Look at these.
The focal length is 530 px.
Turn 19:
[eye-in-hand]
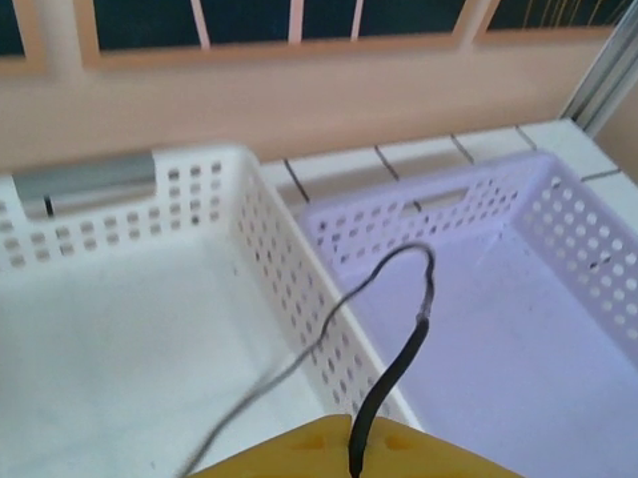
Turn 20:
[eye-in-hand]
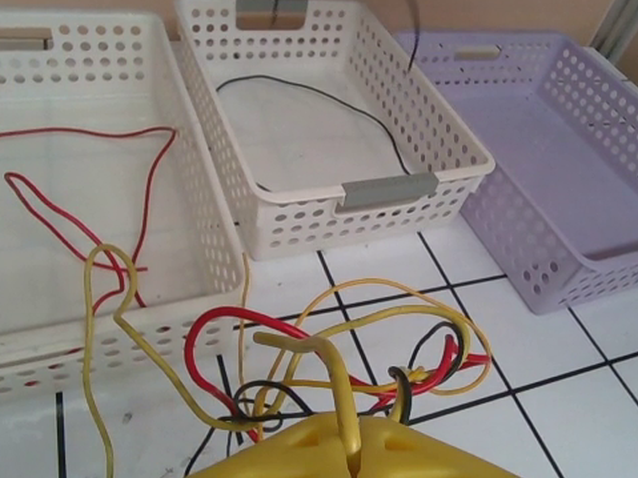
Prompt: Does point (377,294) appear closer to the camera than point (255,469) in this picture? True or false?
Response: False.

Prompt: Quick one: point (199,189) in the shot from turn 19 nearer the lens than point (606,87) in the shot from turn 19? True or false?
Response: True.

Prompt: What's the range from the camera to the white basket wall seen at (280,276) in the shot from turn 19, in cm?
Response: The distance from the camera to the white basket wall seen at (280,276) in the shot from turn 19 is 35.9 centimetres.

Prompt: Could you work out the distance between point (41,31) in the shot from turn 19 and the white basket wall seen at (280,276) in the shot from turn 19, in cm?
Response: The segment joining point (41,31) in the shot from turn 19 and the white basket wall seen at (280,276) in the shot from turn 19 has a length of 21.0 centimetres.

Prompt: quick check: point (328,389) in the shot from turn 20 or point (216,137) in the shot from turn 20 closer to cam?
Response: Of point (328,389) in the shot from turn 20 and point (216,137) in the shot from turn 20, the camera is closer to point (328,389) in the shot from turn 20.

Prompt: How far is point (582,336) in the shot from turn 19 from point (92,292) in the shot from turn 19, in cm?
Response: Straight-line distance, point (582,336) in the shot from turn 19 to point (92,292) in the shot from turn 19: 38.0 centimetres.

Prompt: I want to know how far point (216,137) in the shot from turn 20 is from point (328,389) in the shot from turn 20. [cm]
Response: The distance from point (216,137) in the shot from turn 20 to point (328,389) in the shot from turn 20 is 21.7 centimetres.

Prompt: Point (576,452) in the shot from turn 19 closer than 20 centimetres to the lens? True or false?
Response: False.

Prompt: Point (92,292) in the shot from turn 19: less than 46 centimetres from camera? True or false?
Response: True.

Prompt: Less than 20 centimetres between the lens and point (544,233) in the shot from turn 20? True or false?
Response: False.

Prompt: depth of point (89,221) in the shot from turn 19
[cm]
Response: The distance from the camera to point (89,221) in the shot from turn 19 is 34.8 centimetres.

